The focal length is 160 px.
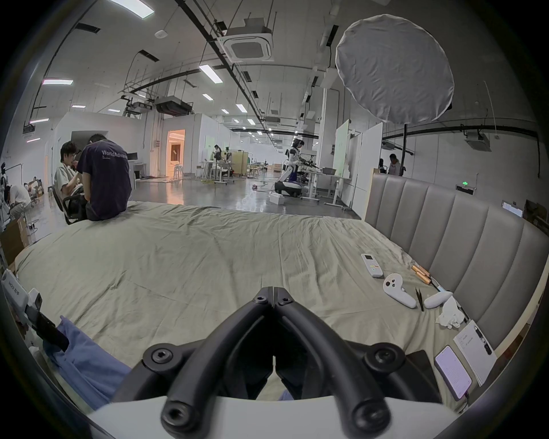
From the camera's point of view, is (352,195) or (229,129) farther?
(229,129)

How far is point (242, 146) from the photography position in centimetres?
687.7

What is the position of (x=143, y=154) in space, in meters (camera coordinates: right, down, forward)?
(-5.788, -2.870, 5.256)

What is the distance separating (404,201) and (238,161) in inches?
272.61

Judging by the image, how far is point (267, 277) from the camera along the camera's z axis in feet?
1.429

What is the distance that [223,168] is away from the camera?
20.256ft

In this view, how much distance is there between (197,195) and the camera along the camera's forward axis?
12.056ft

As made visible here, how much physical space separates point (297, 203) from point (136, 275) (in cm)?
339.4

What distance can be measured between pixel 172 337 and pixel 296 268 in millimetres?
386

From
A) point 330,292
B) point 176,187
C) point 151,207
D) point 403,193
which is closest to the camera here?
point 330,292

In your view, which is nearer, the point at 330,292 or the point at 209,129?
the point at 330,292

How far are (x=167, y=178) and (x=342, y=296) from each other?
723.7cm

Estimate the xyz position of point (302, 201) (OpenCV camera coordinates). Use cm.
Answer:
(66.2, -45.0, 386.7)

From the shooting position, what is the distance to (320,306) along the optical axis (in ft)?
1.134

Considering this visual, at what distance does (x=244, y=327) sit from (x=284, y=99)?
8.343 meters

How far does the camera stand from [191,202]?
3.140 metres

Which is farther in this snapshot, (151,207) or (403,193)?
(151,207)

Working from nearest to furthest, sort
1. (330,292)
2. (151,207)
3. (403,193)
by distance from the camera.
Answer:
(330,292), (403,193), (151,207)

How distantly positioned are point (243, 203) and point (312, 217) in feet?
8.105

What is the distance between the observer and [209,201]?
3.303 metres

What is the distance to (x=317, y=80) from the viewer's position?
466.1 cm

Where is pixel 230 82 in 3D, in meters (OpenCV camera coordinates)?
(-1.795, -5.569, 4.857)

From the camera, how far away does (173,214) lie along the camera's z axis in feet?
2.681
